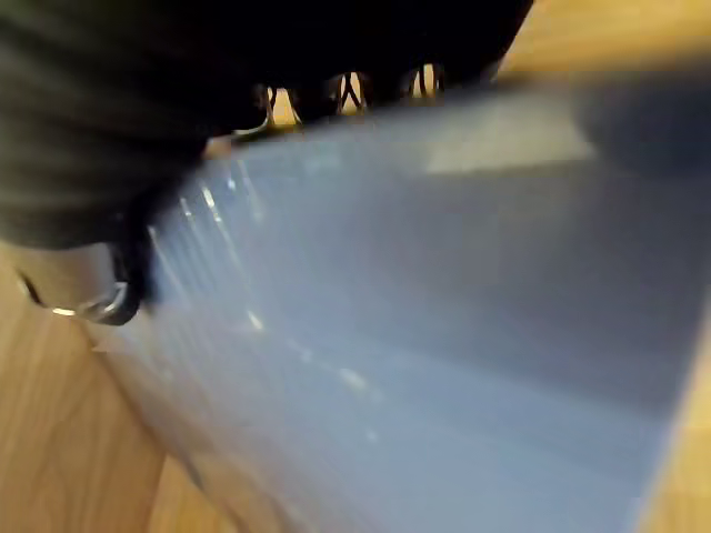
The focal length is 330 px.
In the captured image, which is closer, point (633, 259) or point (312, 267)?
point (633, 259)

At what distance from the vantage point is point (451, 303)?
0.10 metres

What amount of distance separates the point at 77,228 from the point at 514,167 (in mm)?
120

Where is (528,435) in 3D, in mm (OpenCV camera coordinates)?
(56, 48, 104)

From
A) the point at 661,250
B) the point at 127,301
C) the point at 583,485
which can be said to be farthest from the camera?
the point at 127,301

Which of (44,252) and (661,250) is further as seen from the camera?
(44,252)

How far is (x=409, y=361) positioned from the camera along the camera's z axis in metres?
0.11

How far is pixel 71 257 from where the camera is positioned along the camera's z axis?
0.337ft

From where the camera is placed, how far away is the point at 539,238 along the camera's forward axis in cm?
8.8

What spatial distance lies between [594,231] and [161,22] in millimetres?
99

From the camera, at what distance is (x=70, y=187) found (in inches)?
3.27

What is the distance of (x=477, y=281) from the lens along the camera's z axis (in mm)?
96

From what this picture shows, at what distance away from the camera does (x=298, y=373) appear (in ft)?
0.47

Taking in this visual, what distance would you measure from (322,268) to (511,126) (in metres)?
0.07

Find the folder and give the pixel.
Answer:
(444, 311)

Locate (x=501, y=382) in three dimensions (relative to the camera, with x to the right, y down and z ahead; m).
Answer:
(0.048, 0.031, 0.103)

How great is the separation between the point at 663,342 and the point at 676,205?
0.04 meters

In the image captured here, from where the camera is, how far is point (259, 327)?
13.8cm
